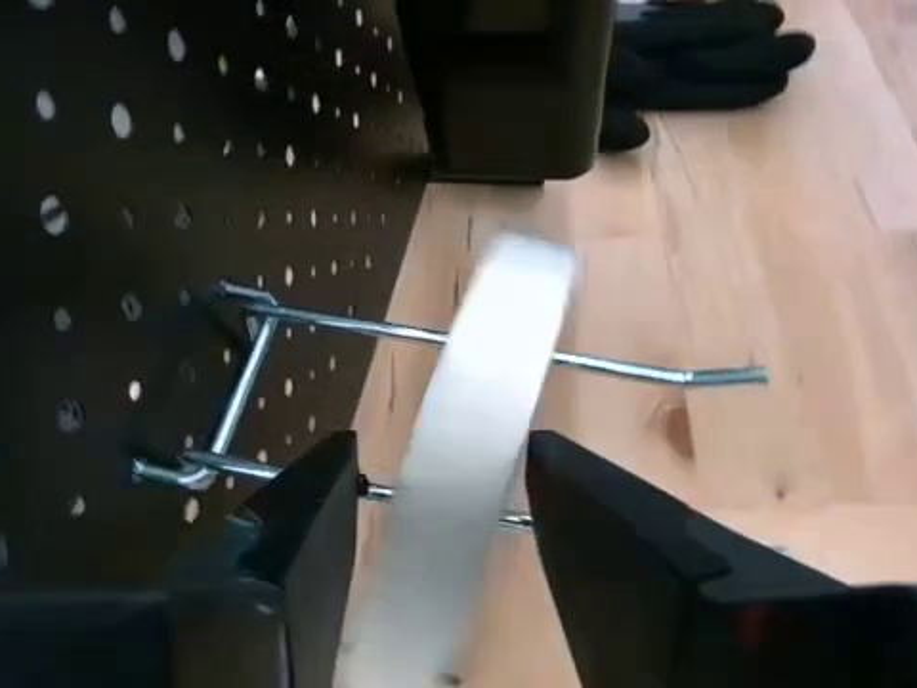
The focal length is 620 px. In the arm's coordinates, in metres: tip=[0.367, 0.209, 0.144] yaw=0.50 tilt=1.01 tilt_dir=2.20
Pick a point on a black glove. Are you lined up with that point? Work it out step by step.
Black glove: at (698, 46)
Where the gripper would land if lowered straight down: (454, 458)
Gap right in the image ≈ 0.144 m
Gap up in the image ≈ 0.300 m
Image right, in the arm's axes = (cos(yaw), sin(yaw)) = (cos(0.50), sin(0.50)) = (0.878, 0.479)
Image up, in the arm's axes = (-sin(yaw), cos(yaw)) = (-0.479, 0.878)
Move = gap right · image right + gap up · image up = 0.144 · (0.878, 0.479) + 0.300 · (-0.479, 0.878) = (-0.017, 0.332) m
Target = tip + move = (0.367, 0.209) + (-0.017, 0.332) = (0.350, 0.541) m
Length of the move = √((-0.017)² + 0.332²) = 0.332 m
Lined up (within 0.02 m)? 0.332 ≥ 0.02, so no
